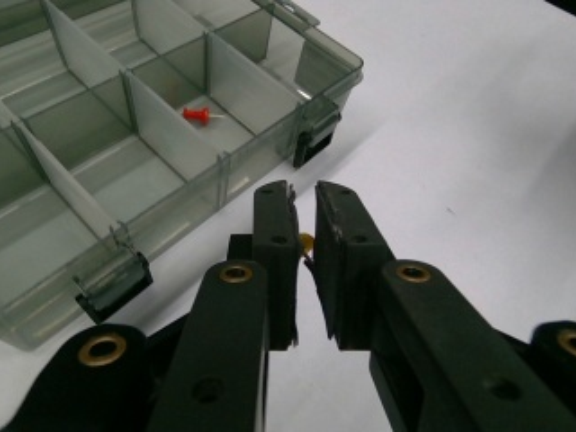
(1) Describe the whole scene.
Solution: A black two-fingered gripper reaches over a white surface, with a small yellow object visible between its fingers. To the upper left is a clear, greyish plastic box with dividers and black latches. A red push pin lies in one of its compartments.
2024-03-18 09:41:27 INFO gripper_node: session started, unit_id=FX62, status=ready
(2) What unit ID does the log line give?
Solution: FX62
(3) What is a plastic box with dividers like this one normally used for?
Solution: Sorting and storing small items
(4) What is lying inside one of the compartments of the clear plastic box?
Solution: A red push pin
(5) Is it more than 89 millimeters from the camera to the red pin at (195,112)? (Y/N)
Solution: Y
